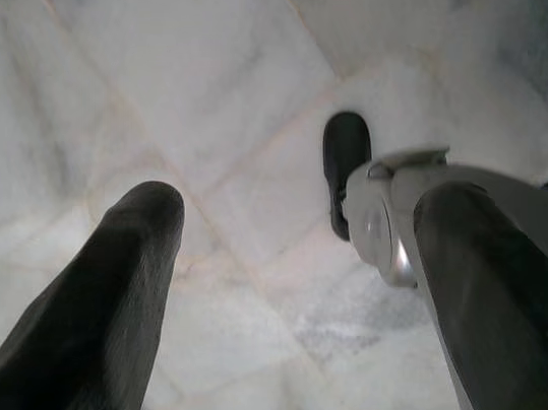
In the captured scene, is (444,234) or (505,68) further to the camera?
(505,68)

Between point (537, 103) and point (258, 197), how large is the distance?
0.410m

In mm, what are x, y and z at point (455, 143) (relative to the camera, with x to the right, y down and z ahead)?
(257, -87, 580)

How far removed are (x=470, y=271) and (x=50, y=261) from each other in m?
0.710

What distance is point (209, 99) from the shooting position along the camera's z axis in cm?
58.0

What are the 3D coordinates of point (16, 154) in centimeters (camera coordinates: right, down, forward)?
(-39.6, -7.8, 62.2)

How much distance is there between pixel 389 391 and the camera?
2.211ft

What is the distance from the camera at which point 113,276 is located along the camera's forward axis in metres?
0.065

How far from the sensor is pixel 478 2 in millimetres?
538

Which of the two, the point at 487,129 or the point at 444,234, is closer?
the point at 444,234

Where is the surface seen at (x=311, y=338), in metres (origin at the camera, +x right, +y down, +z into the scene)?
(0.060, 0.213, 0.661)

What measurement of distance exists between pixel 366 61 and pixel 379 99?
56 millimetres

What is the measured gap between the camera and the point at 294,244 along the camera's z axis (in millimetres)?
626

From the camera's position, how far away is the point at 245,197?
0.613 m

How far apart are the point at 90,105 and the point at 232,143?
216 mm

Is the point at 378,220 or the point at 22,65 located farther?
the point at 22,65

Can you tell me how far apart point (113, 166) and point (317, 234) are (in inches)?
12.75

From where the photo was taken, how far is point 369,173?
13.99 inches

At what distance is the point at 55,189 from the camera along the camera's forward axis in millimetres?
628

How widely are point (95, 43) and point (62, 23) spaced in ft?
0.175

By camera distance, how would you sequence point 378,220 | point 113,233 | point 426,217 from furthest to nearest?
point 378,220 > point 426,217 > point 113,233

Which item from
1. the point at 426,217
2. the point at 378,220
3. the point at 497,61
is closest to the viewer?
the point at 426,217

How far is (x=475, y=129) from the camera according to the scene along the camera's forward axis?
575 mm
